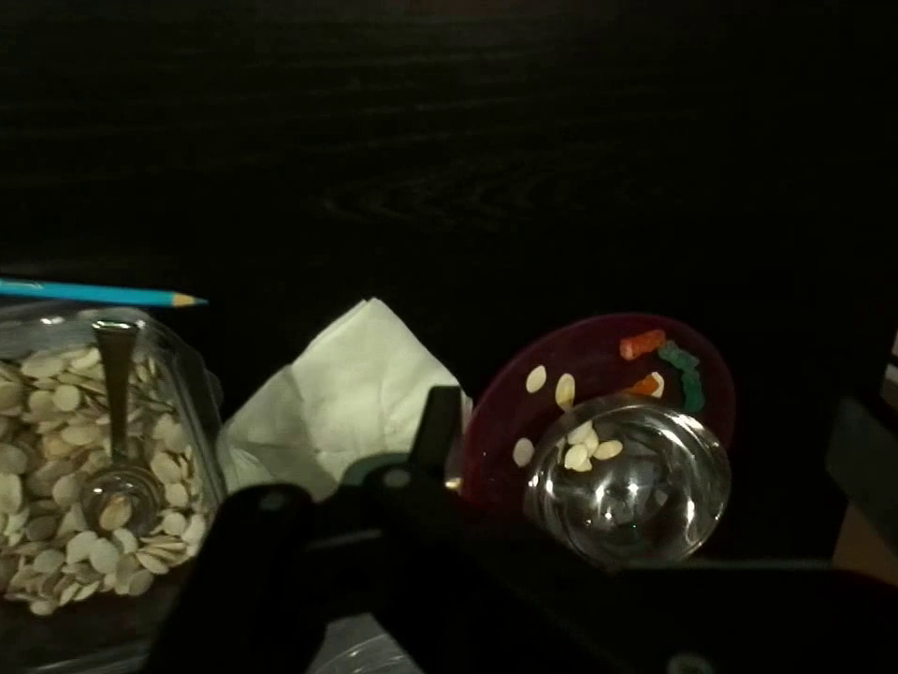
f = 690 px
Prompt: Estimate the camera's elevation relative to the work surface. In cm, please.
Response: It's 34.1 cm up.

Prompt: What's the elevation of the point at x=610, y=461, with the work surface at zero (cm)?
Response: It's 2.3 cm up.

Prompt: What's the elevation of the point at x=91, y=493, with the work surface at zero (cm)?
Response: Its height is 1.8 cm.

